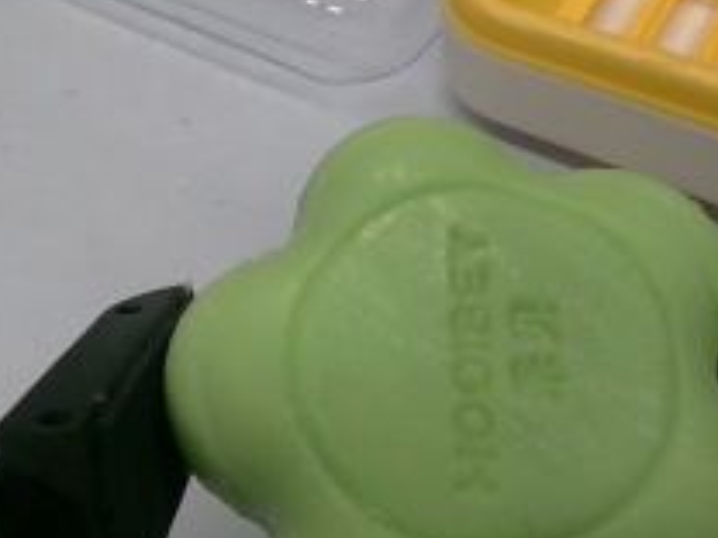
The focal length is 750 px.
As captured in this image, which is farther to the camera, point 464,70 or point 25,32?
point 25,32

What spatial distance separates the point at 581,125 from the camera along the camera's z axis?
0.157 m

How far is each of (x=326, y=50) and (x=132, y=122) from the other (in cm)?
5.4

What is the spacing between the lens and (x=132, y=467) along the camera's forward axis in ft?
0.237

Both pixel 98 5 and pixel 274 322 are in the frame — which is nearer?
pixel 274 322

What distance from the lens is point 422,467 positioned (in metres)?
0.065

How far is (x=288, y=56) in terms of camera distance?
0.204 m

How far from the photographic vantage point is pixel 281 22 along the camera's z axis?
8.31 inches

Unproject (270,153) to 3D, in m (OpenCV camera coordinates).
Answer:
(-0.021, -0.028, 0.186)

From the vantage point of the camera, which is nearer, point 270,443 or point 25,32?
point 270,443

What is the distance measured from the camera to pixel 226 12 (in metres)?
0.216

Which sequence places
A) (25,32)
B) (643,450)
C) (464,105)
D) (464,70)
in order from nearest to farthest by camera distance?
(643,450), (464,70), (464,105), (25,32)

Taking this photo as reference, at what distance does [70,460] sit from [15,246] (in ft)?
0.424

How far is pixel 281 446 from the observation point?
2.62 inches

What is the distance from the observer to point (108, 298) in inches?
6.63

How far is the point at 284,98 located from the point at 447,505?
149 millimetres

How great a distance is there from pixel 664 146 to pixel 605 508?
105 mm

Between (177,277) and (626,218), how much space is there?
0.117 metres

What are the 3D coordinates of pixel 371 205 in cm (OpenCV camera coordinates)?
(0.1, -0.6, 7.2)

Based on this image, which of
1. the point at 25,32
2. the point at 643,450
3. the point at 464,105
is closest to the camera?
the point at 643,450

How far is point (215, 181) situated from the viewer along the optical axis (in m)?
0.183

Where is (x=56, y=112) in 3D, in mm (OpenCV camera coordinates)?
(-80, -41, 202)
